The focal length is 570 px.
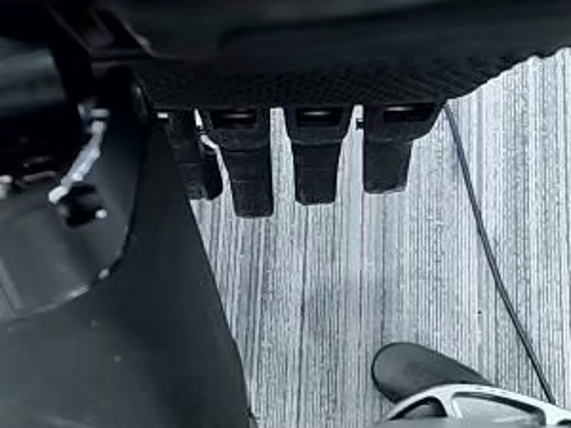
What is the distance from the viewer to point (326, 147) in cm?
13.8

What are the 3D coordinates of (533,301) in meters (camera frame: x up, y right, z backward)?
(-0.089, 0.248, -0.582)

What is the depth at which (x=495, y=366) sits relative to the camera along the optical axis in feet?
1.883

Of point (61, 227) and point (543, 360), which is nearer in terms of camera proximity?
point (61, 227)

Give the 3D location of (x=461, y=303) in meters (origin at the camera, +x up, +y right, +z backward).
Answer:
(-0.093, 0.180, -0.594)

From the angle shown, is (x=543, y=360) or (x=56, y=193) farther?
(x=543, y=360)

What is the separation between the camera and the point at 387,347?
0.591 m

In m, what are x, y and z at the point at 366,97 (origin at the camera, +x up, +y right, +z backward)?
(0.016, 0.011, -0.082)

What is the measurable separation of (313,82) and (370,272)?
55.5 cm

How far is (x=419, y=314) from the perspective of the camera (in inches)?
23.54

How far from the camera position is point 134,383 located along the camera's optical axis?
6.6 centimetres

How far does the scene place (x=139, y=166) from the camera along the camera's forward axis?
0.063 m

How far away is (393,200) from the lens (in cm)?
63.1

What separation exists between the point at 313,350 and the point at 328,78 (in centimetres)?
56.0

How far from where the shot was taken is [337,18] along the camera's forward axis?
0.185 feet

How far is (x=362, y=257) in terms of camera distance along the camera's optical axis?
2.042 feet

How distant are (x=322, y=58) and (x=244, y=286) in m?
0.587

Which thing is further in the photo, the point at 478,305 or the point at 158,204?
the point at 478,305

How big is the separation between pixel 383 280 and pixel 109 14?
578 mm

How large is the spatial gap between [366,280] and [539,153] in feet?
0.722

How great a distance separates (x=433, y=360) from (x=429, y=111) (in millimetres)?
499
